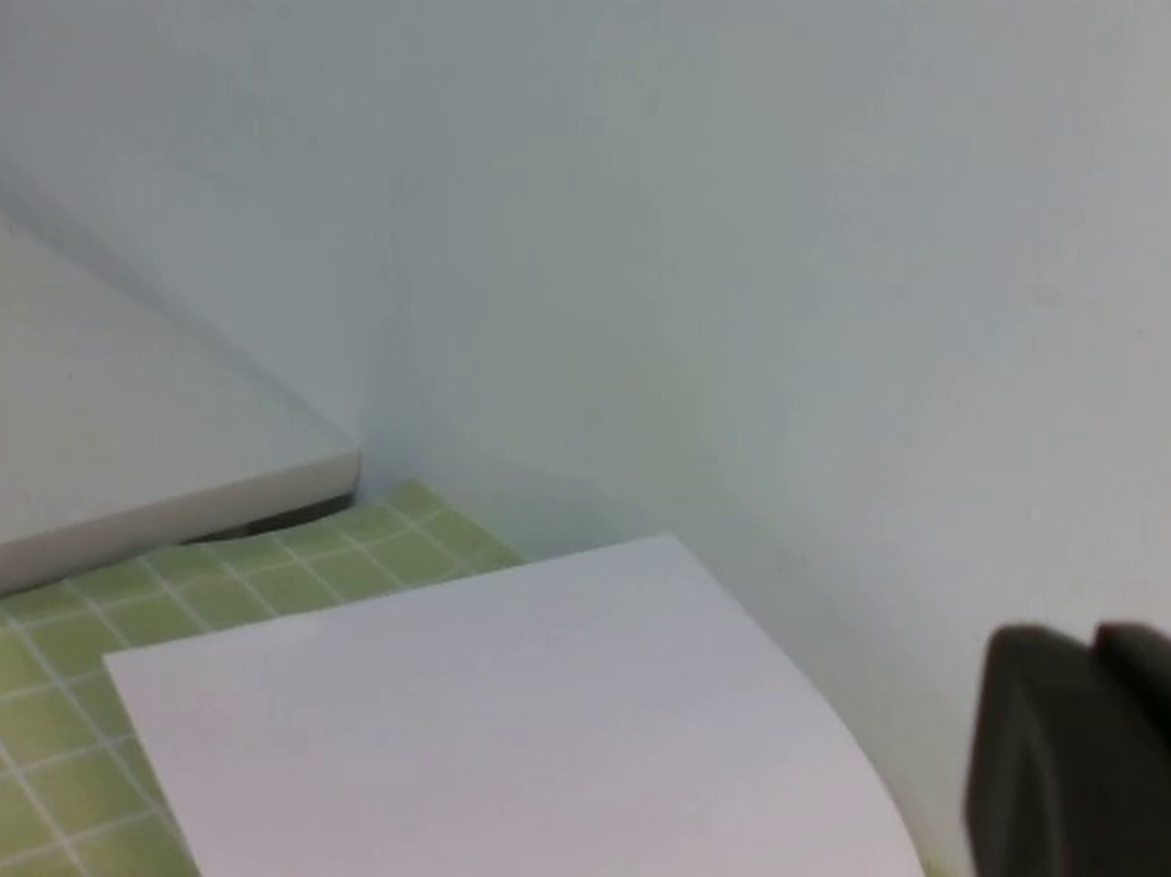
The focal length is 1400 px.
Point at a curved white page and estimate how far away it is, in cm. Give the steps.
Position in the image: (578, 715)
Edges: (128, 707), (826, 707)
Span in pixels = 826 - 128 = 698 px
Physical span ≈ 29.8 cm
Depth = focal length * physical span / span in pixels = 1400 * 29.8 / 698 = 59.8 cm
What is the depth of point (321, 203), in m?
0.838
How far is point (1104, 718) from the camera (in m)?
0.098
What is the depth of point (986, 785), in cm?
11.6
